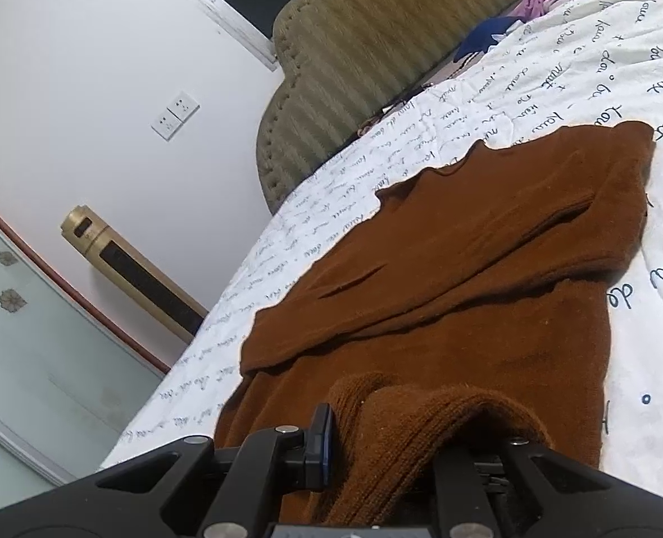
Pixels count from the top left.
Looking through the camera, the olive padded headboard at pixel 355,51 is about 138 cm away.
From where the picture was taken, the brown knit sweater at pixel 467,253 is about 30 cm away.
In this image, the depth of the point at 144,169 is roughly 138 cm.
